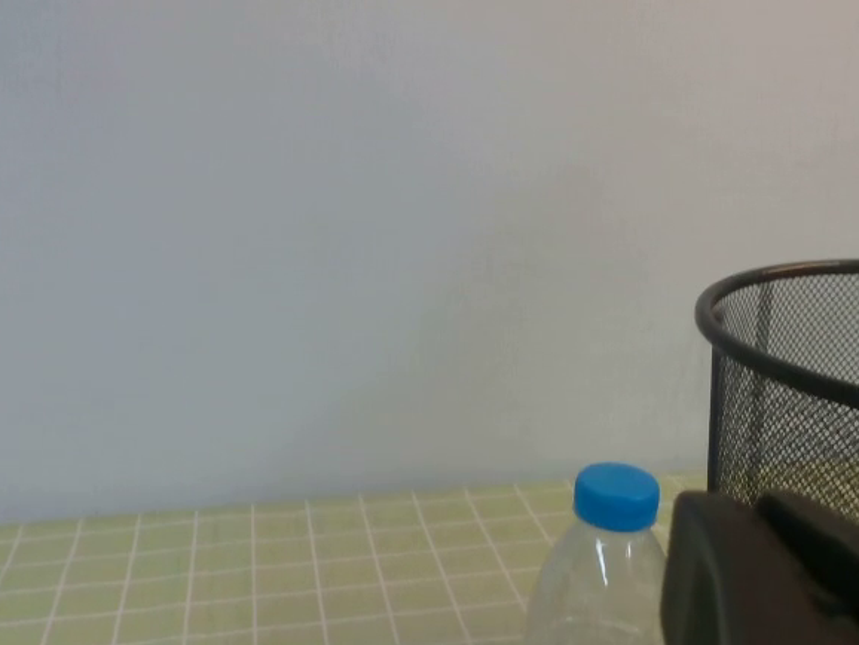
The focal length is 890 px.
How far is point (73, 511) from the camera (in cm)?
79.0
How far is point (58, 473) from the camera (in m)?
0.78
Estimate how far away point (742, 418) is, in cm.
39.3
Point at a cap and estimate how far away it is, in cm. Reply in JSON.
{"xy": [616, 494], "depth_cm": 33.8}
